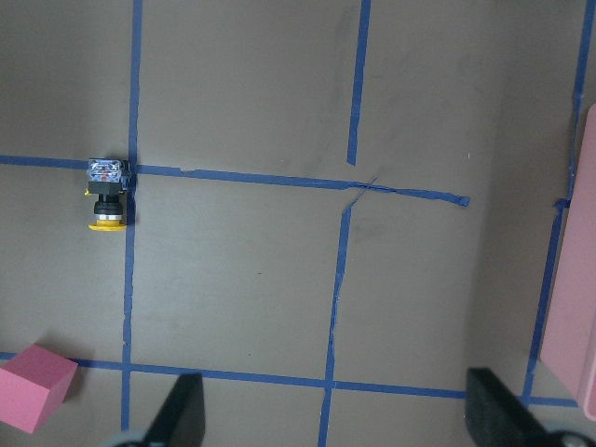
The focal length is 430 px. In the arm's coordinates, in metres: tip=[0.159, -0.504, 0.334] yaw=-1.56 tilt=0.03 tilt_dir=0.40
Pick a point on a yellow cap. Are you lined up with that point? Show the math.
Yellow cap: at (102, 225)
Going straight down, the gripper lands at: (316, 252)
Gap right in the image ≈ -0.228 m
Gap up in the image ≈ 0.038 m
Image right, in the arm's axes = (cos(yaw), sin(yaw)) = (cos(-1.56), sin(-1.56)) = (0.011, -1.000)
Image up, in the arm's axes = (-sin(yaw), cos(yaw)) = (1.000, 0.011)
Move = gap right × image right + gap up × image up = -0.228 × (0.011, -1.000) + 0.038 × (1.000, 0.011) = (0.035, 0.228) m
Goal = tip + move = (0.159, -0.504) + (0.035, 0.228) = (0.194, -0.276) m
Length of the move = √(0.035² + 0.228²) = 0.231 m
Lined up (within 0.02 m)? 0.231 ≥ 0.02, so no
